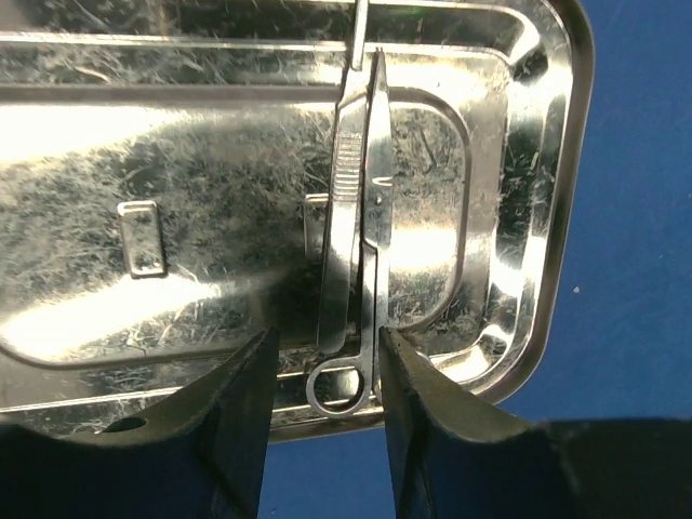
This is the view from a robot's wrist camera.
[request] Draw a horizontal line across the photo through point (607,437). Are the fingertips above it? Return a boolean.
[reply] true
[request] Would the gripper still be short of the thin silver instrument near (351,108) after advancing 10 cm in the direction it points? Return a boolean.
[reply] false
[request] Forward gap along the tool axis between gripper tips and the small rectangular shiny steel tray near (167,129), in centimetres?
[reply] 3.7 cm
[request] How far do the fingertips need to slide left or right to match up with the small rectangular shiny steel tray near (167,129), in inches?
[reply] left: 1.9 in
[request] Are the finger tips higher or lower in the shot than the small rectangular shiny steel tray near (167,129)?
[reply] lower
